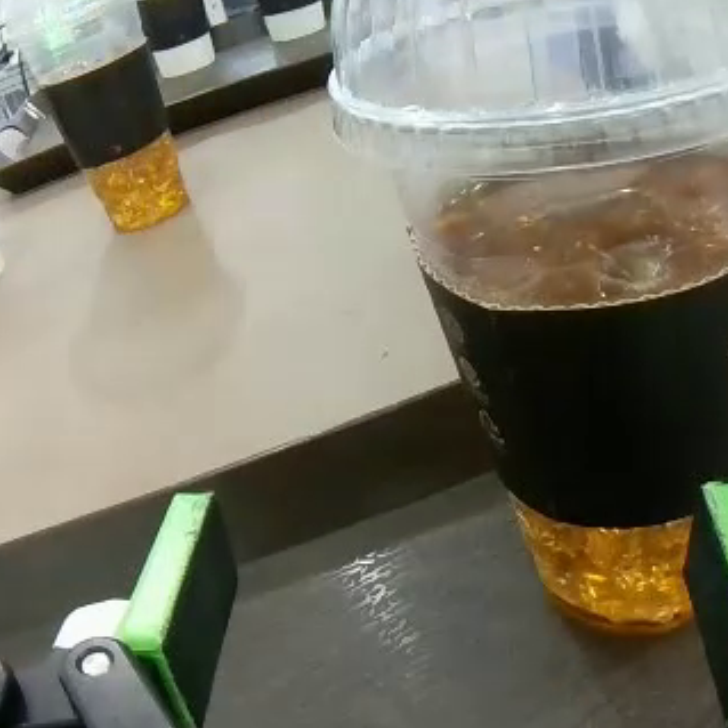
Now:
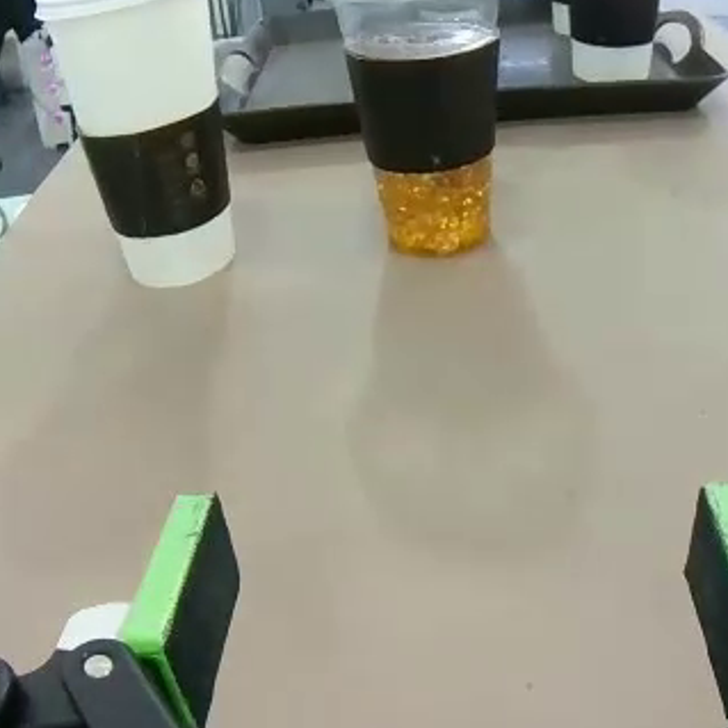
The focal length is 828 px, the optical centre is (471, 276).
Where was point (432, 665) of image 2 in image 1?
[110, 470]
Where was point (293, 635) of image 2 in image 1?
[25, 479]
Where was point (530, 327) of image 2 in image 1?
[207, 252]
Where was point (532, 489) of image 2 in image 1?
[191, 350]
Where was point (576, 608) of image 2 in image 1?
[211, 412]
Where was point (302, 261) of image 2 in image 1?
[52, 259]
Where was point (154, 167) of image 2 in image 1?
out of view
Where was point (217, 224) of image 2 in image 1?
out of view
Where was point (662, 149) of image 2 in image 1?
hidden
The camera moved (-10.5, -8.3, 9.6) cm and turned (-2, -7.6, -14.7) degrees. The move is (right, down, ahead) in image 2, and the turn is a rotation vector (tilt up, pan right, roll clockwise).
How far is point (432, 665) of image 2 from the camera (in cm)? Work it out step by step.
Match in image 1: (110, 470)
Lens distortion: too large to triangulate
Depth ≈ 22.7 cm
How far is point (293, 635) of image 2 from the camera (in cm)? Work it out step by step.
Match in image 1: (25, 479)
Lens distortion: too large to triangulate
Depth ≈ 23.8 cm
